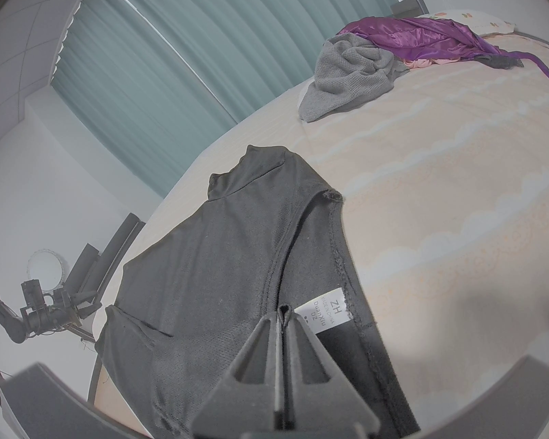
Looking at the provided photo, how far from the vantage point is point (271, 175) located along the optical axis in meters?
0.242

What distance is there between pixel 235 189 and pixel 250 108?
1451 mm

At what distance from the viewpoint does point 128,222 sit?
190.3 cm

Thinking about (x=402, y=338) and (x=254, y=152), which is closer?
(x=402, y=338)

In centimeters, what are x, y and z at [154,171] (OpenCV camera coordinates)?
(-163.6, -65.7, 209.6)

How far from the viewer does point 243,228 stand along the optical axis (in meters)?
0.188

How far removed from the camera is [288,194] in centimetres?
17.9

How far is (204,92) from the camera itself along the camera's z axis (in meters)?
1.325

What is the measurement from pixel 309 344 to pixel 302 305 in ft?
0.118

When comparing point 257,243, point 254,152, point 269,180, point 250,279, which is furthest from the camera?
point 254,152

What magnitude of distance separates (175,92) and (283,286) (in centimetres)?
199.0

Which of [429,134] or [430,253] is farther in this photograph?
[429,134]

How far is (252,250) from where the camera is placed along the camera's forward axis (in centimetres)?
15.6

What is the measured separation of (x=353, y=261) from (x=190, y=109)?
1941mm

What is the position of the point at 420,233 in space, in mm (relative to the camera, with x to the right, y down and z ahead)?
(86, 8, 85)

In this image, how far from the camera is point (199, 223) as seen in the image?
28.2cm

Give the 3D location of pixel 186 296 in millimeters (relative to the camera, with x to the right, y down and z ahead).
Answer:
(-96, 82, 170)

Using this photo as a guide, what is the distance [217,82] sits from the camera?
1258 millimetres

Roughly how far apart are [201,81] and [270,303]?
6.003ft

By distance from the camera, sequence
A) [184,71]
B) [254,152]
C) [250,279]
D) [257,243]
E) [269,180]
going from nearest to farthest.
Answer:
1. [250,279]
2. [257,243]
3. [269,180]
4. [254,152]
5. [184,71]

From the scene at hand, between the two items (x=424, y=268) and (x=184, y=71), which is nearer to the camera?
(x=424, y=268)

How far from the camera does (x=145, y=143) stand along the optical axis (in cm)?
177.9

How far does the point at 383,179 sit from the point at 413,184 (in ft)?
0.082
